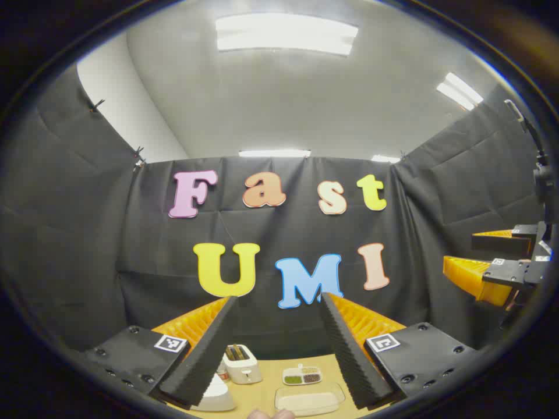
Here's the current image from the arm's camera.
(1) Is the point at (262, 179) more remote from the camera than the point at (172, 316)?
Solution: yes
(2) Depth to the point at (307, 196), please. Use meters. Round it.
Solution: 1.10
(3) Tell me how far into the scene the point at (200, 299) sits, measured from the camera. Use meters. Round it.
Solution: 0.82
